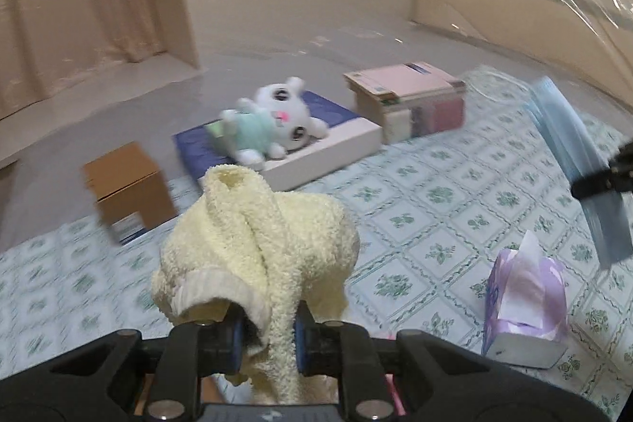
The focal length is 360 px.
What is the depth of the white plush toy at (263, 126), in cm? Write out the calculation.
True span ≈ 17.4 cm
Endpoints: (219, 150), (306, 105)
Apparent span = √((306 - 219)² + (150 - 105)²) = 98 px
Distance from the camera = focal length · true span / apparent span = 360 · 17.4 / 98 = 63.9 cm
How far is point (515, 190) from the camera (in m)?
0.546
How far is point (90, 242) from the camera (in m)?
0.605
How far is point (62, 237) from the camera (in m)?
0.628
